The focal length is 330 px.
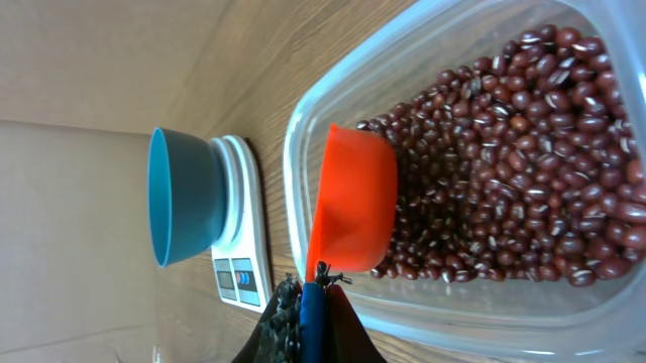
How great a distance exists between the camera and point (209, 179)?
360 mm

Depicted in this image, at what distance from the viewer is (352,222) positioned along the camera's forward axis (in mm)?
124

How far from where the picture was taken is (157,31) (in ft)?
1.795

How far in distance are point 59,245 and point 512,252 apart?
1153mm

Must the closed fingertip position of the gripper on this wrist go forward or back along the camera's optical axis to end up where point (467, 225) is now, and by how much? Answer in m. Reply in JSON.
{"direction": "forward", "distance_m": 0.055}

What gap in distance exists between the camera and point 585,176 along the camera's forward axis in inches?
4.39

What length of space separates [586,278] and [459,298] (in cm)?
7.6

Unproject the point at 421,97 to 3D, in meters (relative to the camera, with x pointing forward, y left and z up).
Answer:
(0.161, -0.050, 0.041)

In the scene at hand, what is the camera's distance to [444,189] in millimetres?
157

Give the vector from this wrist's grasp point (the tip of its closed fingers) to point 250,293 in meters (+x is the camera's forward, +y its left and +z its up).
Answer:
(0.284, 0.080, -0.097)

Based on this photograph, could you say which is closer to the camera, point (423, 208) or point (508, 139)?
point (508, 139)

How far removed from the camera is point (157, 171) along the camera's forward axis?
1.491 ft

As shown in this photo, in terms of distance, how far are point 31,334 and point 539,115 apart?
1.234m

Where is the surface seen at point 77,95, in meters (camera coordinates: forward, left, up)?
(0.743, 0.557, 0.194)

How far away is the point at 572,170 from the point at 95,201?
1.164m

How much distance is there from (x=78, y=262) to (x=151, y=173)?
733 millimetres

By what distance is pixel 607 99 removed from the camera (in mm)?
102

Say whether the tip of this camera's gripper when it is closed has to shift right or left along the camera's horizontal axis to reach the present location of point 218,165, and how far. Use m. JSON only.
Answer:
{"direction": "left", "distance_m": 0.118}

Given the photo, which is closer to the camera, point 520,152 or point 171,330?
point 520,152

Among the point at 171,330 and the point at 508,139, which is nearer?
the point at 508,139

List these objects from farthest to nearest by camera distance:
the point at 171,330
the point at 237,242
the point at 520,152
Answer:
the point at 171,330 → the point at 237,242 → the point at 520,152

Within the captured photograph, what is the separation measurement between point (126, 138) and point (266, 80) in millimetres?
868

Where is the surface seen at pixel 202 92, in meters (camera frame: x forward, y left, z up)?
(0.606, 0.219, 0.163)

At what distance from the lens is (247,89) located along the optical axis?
16.89 inches

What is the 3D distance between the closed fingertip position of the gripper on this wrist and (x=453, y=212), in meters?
0.089

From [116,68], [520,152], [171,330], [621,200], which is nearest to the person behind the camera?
[621,200]

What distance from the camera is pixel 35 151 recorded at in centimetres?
89.8
